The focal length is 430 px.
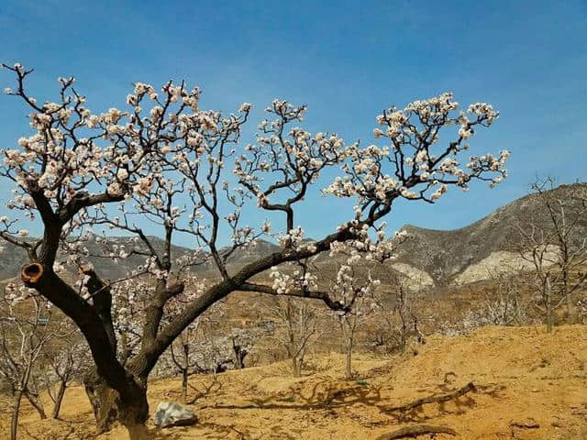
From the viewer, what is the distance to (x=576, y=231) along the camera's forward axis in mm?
72000

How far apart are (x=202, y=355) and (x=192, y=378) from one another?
6416 mm

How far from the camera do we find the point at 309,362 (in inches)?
1235

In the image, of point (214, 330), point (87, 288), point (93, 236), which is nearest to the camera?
point (87, 288)

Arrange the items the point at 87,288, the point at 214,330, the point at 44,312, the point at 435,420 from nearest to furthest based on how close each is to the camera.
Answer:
1. the point at 435,420
2. the point at 87,288
3. the point at 44,312
4. the point at 214,330

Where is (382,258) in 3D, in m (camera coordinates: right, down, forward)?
(2.14, 0.91, 10.16)

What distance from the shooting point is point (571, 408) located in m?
8.58

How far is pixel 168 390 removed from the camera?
2347 cm

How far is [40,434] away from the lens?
41.2 ft

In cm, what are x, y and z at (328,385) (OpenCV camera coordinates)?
(113, 532, 1366)

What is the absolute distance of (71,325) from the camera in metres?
21.1

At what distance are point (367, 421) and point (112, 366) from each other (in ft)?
19.0

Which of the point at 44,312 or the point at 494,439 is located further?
the point at 44,312

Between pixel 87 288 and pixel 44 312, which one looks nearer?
pixel 87 288

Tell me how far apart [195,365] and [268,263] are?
1041 inches

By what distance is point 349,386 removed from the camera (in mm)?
13258

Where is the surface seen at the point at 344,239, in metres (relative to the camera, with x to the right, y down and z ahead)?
(1.28, 0.50, 10.68)

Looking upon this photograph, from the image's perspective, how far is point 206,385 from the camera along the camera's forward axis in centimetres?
2434

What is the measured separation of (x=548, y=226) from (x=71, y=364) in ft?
227

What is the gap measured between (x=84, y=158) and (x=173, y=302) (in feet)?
39.9

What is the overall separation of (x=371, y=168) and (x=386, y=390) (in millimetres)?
6410

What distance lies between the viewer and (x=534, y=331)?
17297mm

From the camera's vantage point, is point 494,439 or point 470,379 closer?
point 494,439
